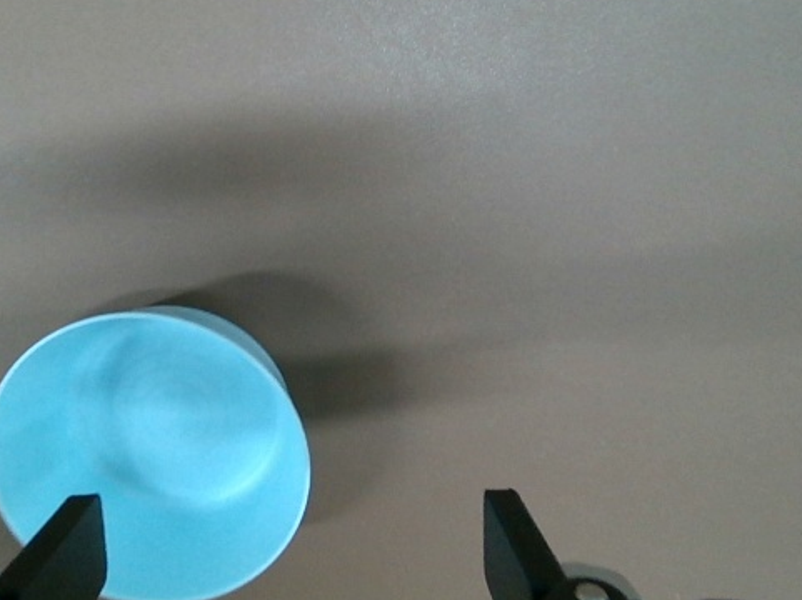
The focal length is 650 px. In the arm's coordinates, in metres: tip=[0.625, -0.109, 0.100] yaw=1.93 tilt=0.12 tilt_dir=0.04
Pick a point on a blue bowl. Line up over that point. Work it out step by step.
Blue bowl: at (147, 457)
Spot straight below the gripper: (319, 352)
Error right in the picture ≈ -0.077 m
Error up in the picture ≈ -0.049 m
Picture right, in the arm's axes = (cos(yaw), sin(yaw)) = (cos(1.93), sin(1.93)) = (-0.352, 0.936)
Picture up, in the arm's axes = (-sin(yaw), cos(yaw)) = (-0.936, -0.352)
Move = error right · picture right + error up · picture up = -0.077 · (-0.352, 0.936) + (-0.049) · (-0.936, -0.352) = (0.073, -0.055) m
Goal = tip + move = (0.625, -0.109) + (0.073, -0.055) = (0.698, -0.164) m
Length of the move = √(0.073² + (-0.055)²) = 0.091 m
Already lined up (within 0.02 m)? 0.091 ≥ 0.02, so no
